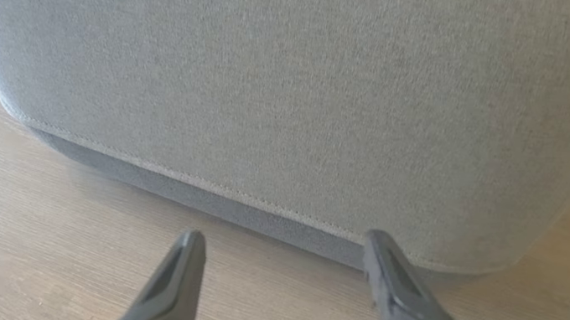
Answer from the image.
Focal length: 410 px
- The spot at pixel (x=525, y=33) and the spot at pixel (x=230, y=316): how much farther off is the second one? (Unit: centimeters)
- Around 18.6 cm, I think.
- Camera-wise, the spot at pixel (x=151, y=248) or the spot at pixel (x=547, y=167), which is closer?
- It looks like the spot at pixel (x=547, y=167) is nearer.
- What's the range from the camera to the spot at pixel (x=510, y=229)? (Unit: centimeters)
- Roughly 30.1 cm from the viewpoint.
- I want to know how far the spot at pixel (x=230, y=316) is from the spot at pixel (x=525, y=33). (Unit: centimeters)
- My estimate is 35.2 cm.
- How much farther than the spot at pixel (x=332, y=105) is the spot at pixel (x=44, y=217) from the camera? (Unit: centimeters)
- I'd say 20.9 cm.
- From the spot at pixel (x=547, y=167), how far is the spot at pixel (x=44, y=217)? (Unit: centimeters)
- About 51.5 cm, straight-line.
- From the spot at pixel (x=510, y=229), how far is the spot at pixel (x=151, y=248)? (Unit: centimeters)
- About 36.7 cm.
